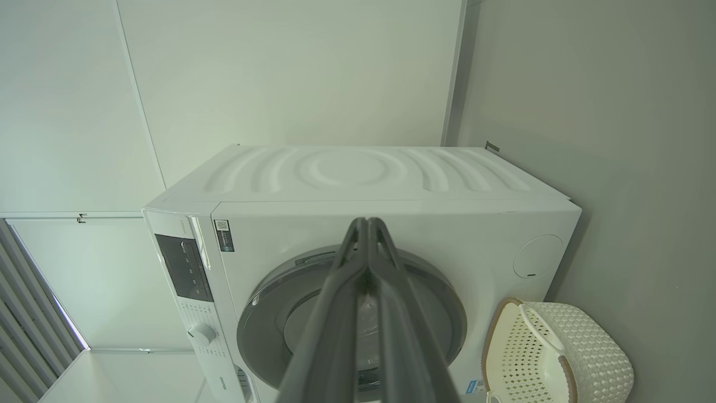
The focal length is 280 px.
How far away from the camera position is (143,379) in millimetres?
1365

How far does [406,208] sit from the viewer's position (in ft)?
1.622

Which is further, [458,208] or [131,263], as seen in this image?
[131,263]

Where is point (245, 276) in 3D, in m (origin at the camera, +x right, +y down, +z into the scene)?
(-0.206, 0.103, 0.503)

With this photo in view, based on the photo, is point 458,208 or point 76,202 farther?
point 76,202

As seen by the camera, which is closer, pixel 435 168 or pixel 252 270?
pixel 252 270

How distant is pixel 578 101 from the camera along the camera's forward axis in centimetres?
55.9

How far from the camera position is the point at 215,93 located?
39.07 inches

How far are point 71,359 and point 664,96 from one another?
8.140 feet

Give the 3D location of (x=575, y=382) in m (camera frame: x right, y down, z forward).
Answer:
(0.330, 0.247, 0.401)

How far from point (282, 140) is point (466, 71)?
2.463 feet

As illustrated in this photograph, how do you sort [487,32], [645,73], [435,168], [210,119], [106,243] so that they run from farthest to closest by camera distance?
[106,243]
[210,119]
[487,32]
[435,168]
[645,73]

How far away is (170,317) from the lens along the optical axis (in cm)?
141.4

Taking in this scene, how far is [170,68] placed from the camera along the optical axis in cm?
94.7

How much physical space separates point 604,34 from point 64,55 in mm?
1587

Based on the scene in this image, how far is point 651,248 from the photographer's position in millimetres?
418

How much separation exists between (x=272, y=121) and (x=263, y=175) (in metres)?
0.530

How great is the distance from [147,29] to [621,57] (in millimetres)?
1297

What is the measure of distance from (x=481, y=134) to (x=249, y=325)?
0.905m

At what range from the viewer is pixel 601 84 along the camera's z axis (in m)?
0.505

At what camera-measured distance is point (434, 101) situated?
1037 millimetres

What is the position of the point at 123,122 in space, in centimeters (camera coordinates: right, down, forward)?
(-89.7, -37.0, 102.9)

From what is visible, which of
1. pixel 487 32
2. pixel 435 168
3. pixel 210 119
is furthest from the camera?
pixel 210 119
